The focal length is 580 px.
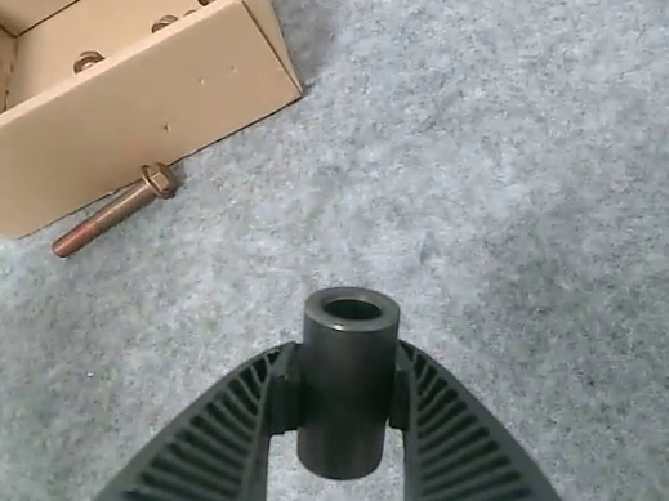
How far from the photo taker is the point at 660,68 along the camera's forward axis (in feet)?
0.796

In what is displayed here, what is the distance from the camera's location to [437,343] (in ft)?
0.745

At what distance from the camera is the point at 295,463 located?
22.8 cm

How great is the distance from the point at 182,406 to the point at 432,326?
0.374ft

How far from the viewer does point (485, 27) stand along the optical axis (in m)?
0.286

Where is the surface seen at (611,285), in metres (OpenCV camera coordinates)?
(0.104, 0.013, 0.212)

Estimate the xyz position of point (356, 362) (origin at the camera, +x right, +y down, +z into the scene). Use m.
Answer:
(0.004, 0.022, 0.115)

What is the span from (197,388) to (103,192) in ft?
0.433

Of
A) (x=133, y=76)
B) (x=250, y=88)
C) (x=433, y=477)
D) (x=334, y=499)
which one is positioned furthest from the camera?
(x=250, y=88)

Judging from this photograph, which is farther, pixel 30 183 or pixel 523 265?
pixel 30 183

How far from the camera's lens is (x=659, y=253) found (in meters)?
0.211

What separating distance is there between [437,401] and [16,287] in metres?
0.288

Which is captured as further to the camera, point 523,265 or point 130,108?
point 130,108

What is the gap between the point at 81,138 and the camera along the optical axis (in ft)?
0.959

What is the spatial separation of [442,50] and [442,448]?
238mm

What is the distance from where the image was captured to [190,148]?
0.316 metres

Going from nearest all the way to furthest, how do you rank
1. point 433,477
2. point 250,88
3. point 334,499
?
1. point 433,477
2. point 334,499
3. point 250,88

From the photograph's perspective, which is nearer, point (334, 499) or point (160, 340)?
point (334, 499)

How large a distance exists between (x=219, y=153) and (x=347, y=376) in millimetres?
222

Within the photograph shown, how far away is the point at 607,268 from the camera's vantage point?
0.215 metres

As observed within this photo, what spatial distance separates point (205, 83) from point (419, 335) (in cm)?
15.6

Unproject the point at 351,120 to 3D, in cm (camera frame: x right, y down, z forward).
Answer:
(0.8, -6.5, 29.2)

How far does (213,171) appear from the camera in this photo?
310mm
